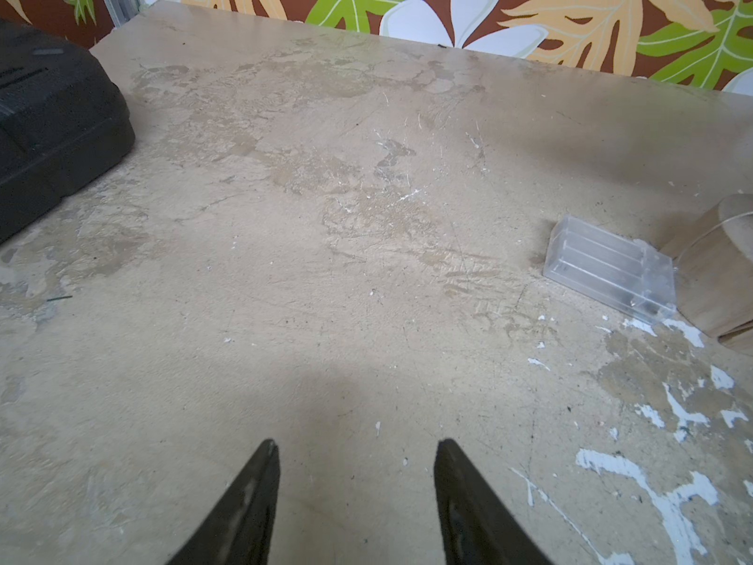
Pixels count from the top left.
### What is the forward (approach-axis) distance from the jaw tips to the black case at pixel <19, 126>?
Roughly 5.6 in ahead of the tips.

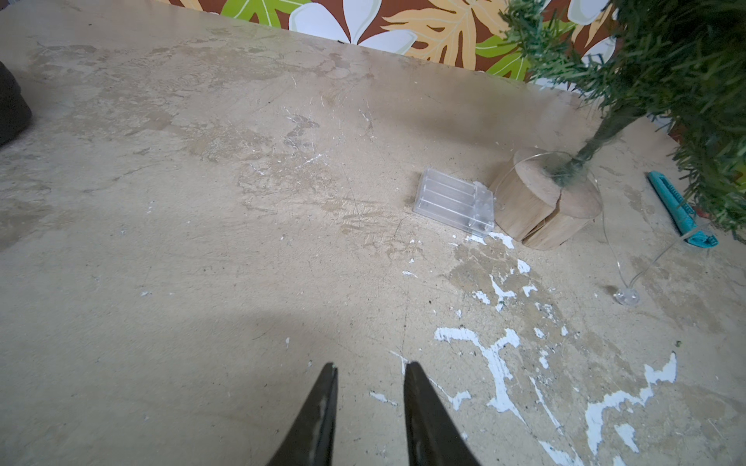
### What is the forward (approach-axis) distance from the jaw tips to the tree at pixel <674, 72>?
Roughly 4.9 in ahead of the tips.

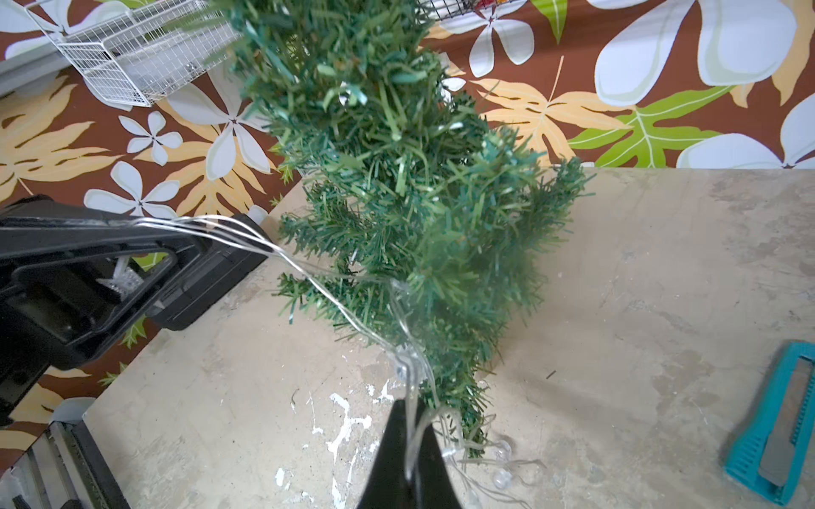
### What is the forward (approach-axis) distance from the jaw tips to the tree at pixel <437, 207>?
Roughly 2.8 in ahead of the tips.

